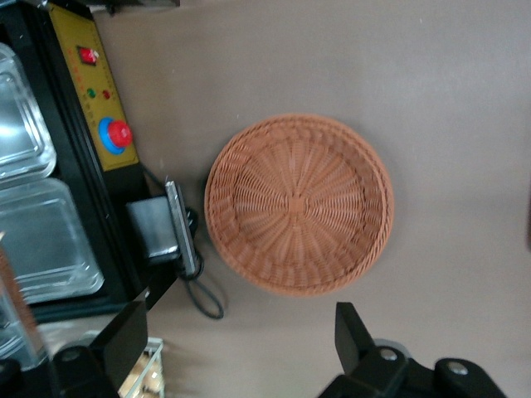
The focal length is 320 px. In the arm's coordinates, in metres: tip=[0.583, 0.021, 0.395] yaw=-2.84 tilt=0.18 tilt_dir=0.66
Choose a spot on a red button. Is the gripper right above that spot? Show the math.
Red button: pixel (120, 133)
Going straight down, the gripper lands at: (297, 183)
Error right in the image ≈ -0.266 m
Error up in the image ≈ 0.084 m
Image right, in the arm's axes = (cos(yaw), sin(yaw)) = (cos(-2.84), sin(-2.84)) = (-0.955, -0.297)
Image up, in the arm's axes = (-sin(yaw), cos(yaw)) = (0.297, -0.955)
Move = error right * image right + error up * image up = -0.266 * (-0.955, -0.297) + 0.084 * (0.297, -0.955) = (0.279, -0.001) m
Goal = tip + move = (0.583, 0.021) + (0.279, -0.001) = (0.862, 0.020) m
Distance to move = sqrt(0.279^2 + (-0.001)^2) = 0.279 m
Lined up (within 0.02 m)? 0.279 >= 0.02, so no
